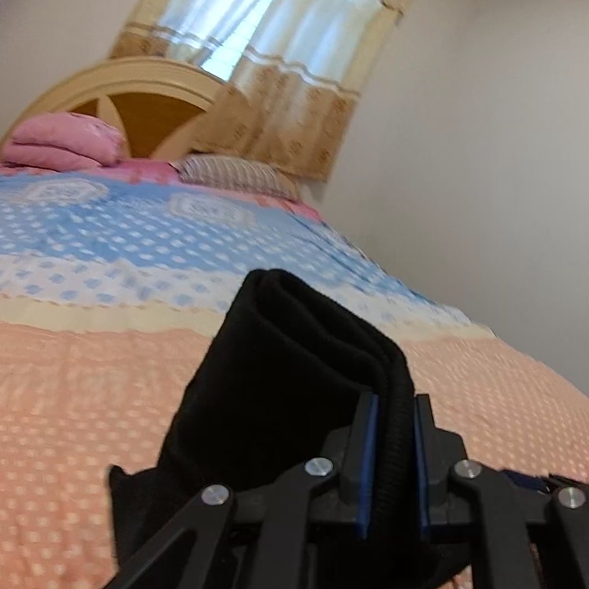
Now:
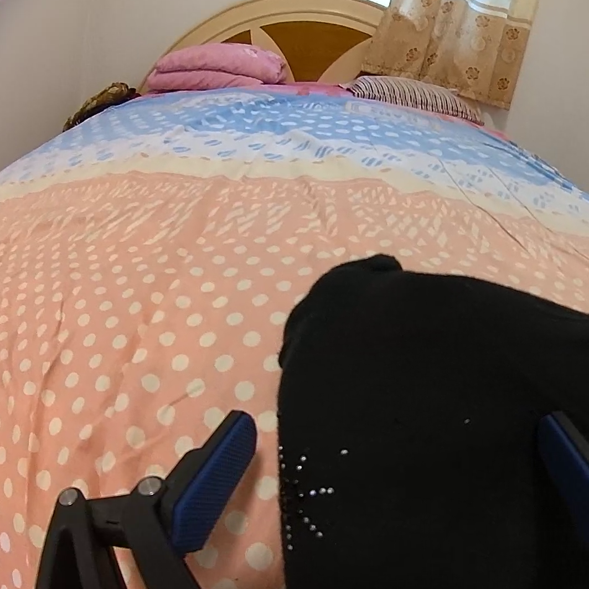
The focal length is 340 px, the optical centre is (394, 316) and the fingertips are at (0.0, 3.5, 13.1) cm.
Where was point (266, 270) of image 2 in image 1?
[122, 444]
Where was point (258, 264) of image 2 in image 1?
[116, 439]
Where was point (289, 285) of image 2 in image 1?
[140, 458]
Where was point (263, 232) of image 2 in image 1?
[112, 404]
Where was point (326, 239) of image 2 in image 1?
[155, 411]
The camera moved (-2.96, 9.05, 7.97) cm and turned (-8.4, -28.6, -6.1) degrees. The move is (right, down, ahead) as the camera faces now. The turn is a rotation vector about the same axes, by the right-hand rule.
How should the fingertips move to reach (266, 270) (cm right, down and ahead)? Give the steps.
Match in image 1: (122, 444)
Lens distortion: too large to triangulate
Depth ≈ 22.5 cm
Right of the camera ≈ -9.0 cm
Down from the camera ≈ -3.2 cm
From the fingertips = (right, down, depth) - fingertips = (-9.0, -3.2, 22.5) - (0.0, 3.5, 13.1) = (-9.0, -6.7, 9.4) cm
Between the fingers? no
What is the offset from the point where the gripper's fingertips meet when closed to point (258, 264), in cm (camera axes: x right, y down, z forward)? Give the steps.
Match in image 1: (116, 439)
Lens distortion: too large to triangulate
Depth ≈ 22.9 cm
Right of the camera ≈ -9.8 cm
Down from the camera ≈ -3.7 cm
From the fingertips = (right, down, depth) - fingertips = (-9.8, -3.7, 22.9) - (0.0, 3.5, 13.1) = (-9.8, -7.2, 9.8) cm
Between the fingers? no
